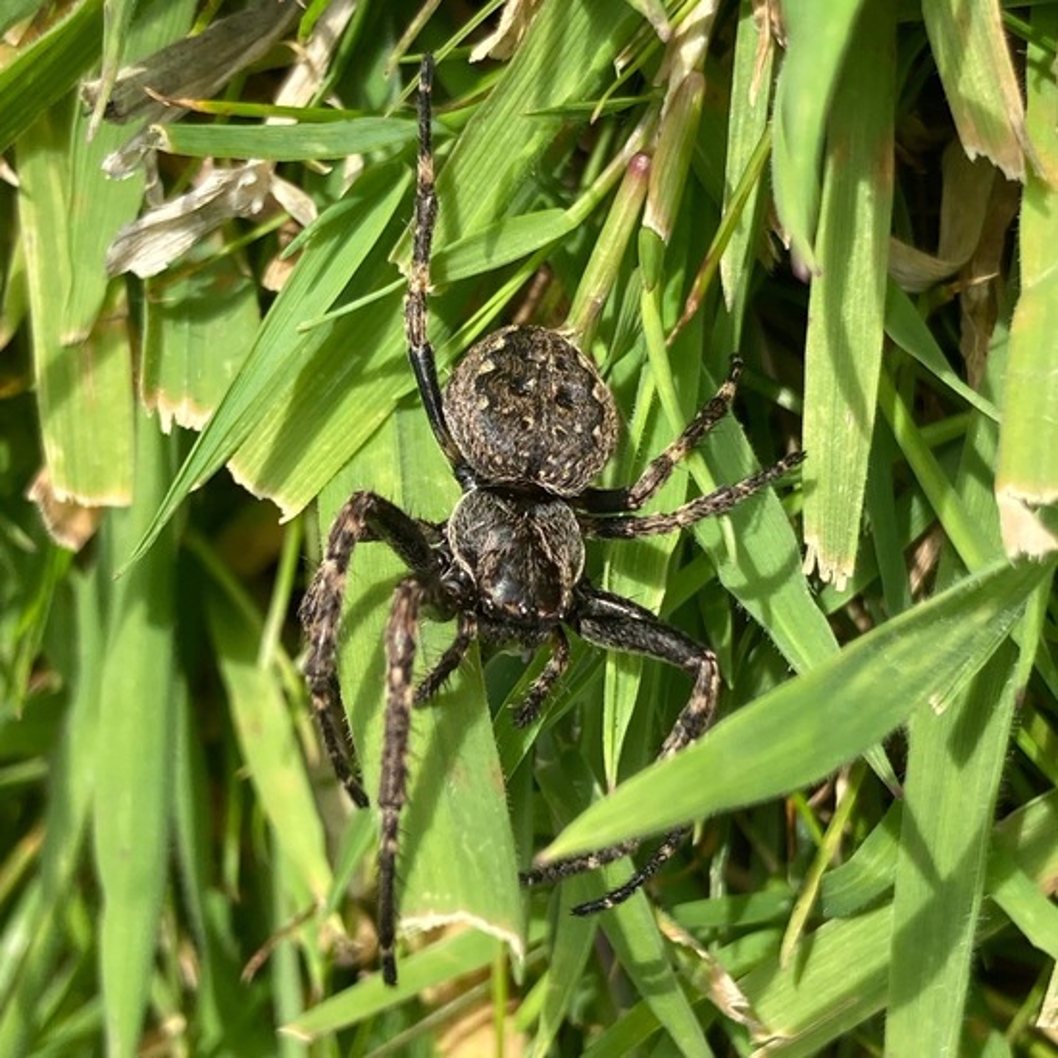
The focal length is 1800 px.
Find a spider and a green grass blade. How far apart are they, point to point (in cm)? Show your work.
Spider: at (508, 541), depth ~ 8.4 cm
Green grass blade: at (75, 354), depth ~ 8.5 cm
Difference in the image plane ~ 2.2 cm
Depth difference = 8.5 - 8.4 = 0.1 cm
Distance = sqrt(difference in the image plane**2 + depth difference**2) = sqrt(2.2**2 + 0.1**2) = 2.2 cm
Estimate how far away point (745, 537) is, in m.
0.08
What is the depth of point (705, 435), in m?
0.08
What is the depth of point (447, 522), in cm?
8.3
